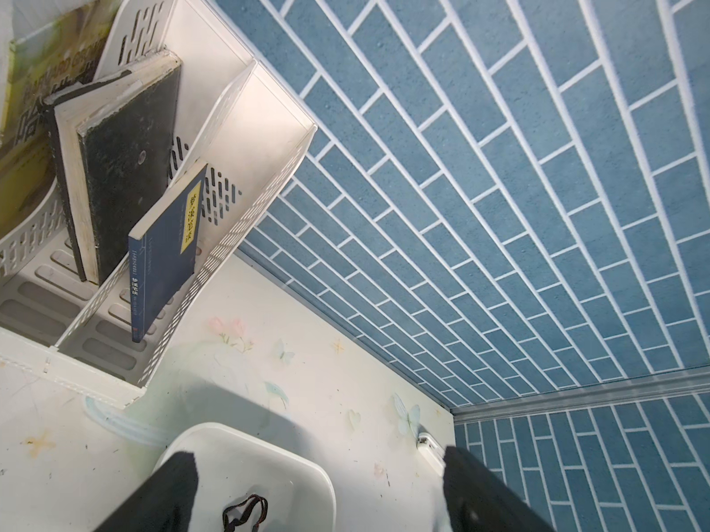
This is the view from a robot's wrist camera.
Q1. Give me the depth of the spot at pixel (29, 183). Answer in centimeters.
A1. 23.5 centimeters

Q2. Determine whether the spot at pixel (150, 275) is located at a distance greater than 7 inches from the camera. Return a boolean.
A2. true

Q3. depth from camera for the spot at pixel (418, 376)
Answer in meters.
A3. 0.797 meters

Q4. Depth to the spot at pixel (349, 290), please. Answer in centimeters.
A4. 59.9 centimeters

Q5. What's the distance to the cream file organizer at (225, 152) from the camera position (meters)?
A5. 0.364 meters

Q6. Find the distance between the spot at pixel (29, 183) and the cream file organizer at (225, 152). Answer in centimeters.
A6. 19.0 centimeters

